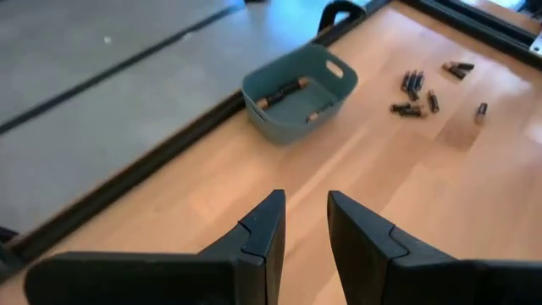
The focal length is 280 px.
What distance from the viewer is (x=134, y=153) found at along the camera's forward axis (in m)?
1.29

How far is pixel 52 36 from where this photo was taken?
1692mm

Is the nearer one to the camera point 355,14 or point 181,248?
point 181,248

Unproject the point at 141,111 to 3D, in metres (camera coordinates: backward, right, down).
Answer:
(-1.429, -0.694, -0.230)

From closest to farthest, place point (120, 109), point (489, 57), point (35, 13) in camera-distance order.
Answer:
point (489, 57), point (120, 109), point (35, 13)

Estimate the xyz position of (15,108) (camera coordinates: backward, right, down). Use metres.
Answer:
(-1.385, -1.316, -0.237)

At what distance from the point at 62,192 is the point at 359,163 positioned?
4.277 feet

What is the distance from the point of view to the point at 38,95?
1.44 meters

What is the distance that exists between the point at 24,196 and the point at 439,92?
5.014ft

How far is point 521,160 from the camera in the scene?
399 millimetres

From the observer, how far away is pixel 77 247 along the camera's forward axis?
0.29 meters

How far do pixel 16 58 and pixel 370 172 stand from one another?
2.10 meters

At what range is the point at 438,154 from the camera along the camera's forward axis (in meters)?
0.39

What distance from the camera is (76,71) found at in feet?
5.09

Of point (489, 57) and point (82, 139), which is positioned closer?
point (489, 57)

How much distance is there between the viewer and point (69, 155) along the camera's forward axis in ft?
4.14

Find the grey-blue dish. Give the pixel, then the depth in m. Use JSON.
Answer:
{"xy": [298, 91], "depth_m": 0.435}

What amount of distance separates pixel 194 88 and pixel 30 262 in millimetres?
1369
